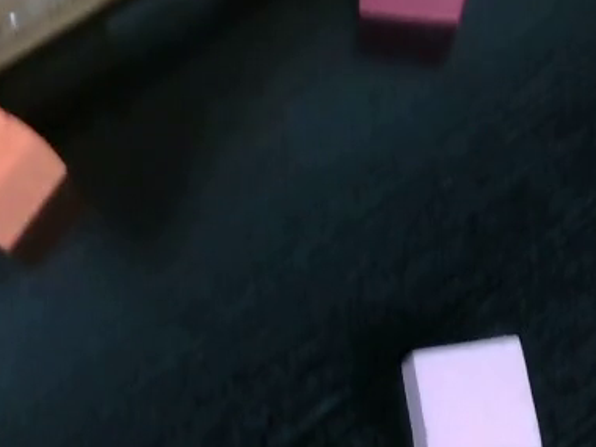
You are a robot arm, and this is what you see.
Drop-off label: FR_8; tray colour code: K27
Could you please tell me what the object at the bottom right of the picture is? A pale pinkish-white block
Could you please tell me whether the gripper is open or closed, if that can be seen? It can't be seen clearly.
what depth is the pale pink block at x=472, y=403 at
Give it in centimetres. approx. 28.6cm
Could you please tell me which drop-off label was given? FR_8
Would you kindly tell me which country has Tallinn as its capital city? Estonia
Depth reading at point x=469, y=250? Give it in centimetres. approx. 33.9cm
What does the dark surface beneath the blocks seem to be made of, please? It looks like a dark, slightly textured material, possibly fabric.
